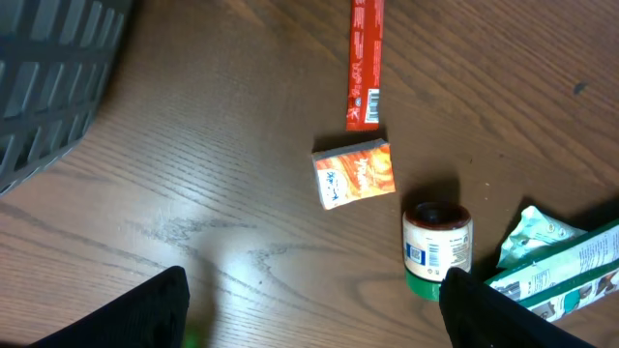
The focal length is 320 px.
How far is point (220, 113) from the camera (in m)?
0.29
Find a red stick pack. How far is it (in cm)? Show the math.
Location: (366, 23)
Edge pixels: (350, 64), (380, 65)
Apparent span = sqrt((380 - 350)^2 + (65 - 64)^2) = 30 px
Real span: about 2.8 cm
Distance from the camera = focal length * real span / apparent span = 320 * 2.8 / 30 = 29.9 cm
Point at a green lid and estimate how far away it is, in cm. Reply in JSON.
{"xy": [424, 288], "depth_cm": 32.1}
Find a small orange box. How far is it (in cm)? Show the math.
Location: (353, 167)
Edge pixels: (318, 182), (391, 166)
Apparent span = sqrt((391 - 318)^2 + (182 - 166)^2) = 75 px
Real span: about 7.1 cm
Distance from the camera = focal length * real span / apparent span = 320 * 7.1 / 75 = 30.3 cm
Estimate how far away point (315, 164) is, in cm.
29.2
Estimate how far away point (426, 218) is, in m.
0.31
